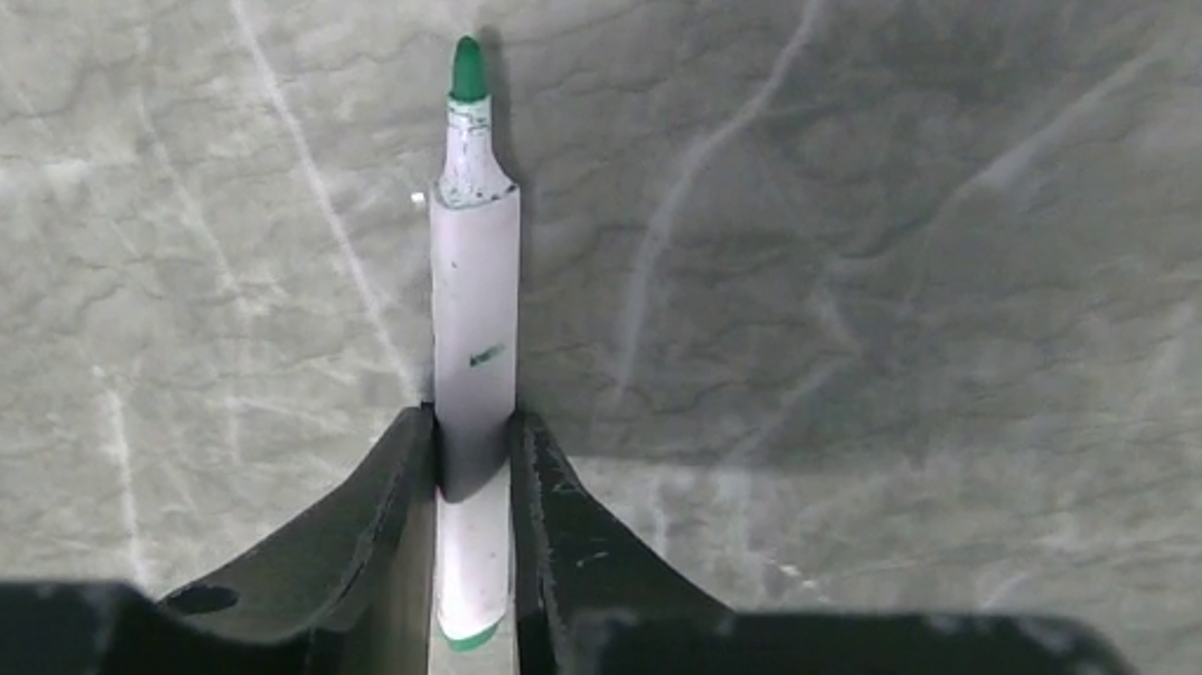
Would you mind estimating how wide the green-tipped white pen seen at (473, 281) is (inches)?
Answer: 0.5
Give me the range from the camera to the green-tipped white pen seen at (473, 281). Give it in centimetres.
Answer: 13.1
